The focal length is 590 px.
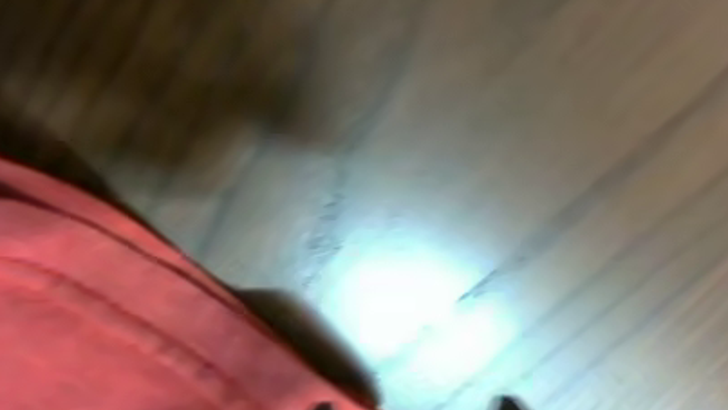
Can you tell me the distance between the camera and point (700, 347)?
17.9 cm

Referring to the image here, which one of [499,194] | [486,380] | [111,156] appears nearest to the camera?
[111,156]

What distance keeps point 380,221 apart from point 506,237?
34mm

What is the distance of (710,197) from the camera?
158 mm

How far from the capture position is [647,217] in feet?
0.51

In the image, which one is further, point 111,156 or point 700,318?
point 700,318

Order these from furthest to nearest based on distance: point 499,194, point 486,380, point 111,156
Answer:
point 486,380 → point 499,194 → point 111,156

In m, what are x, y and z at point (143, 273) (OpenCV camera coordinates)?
(-0.045, 0.014, 0.125)

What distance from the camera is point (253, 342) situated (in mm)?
133

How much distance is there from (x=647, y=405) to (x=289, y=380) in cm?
12.4

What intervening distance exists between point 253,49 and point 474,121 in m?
0.05

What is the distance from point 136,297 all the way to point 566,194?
0.10 m

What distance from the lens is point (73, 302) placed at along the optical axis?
0.12 m

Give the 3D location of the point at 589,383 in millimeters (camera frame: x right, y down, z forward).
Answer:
(70, 55, 174)

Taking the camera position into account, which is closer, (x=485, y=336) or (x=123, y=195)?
(x=123, y=195)

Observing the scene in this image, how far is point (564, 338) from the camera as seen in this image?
164 millimetres

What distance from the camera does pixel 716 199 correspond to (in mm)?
158

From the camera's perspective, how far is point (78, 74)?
11.4cm

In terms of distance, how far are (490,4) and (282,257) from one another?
0.237 ft

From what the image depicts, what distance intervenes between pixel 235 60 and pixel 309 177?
0.03 m

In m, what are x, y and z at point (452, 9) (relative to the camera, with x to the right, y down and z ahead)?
(0.019, -0.041, 0.124)

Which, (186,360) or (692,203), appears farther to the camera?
(692,203)

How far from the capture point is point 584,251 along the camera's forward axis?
0.508 feet
